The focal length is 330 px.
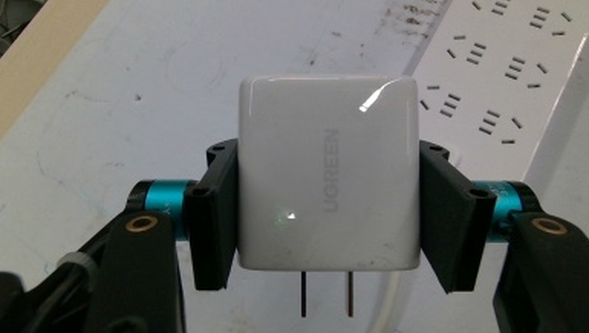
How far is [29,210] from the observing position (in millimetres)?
265

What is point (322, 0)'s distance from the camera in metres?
0.282

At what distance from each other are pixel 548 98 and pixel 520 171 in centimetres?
5.3

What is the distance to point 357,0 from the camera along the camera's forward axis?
0.277 m

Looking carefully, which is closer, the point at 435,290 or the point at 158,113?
the point at 435,290

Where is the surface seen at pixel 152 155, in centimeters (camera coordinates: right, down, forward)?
(-11.3, -0.9, 26.3)

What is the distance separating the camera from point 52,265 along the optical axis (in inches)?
9.83

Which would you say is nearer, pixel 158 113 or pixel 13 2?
pixel 158 113

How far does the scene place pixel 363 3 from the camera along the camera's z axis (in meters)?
0.276

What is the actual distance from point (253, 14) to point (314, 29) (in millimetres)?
58

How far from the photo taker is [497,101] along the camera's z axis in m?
0.208

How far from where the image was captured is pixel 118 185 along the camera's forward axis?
10.23 inches

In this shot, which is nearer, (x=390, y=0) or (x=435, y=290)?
(x=435, y=290)

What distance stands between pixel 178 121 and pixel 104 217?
0.093 metres

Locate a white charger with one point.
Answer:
(328, 174)

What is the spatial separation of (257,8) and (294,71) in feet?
0.242

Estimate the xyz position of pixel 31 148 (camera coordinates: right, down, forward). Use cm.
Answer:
(-22.5, -1.5, 28.1)

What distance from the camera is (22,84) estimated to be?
1.000ft
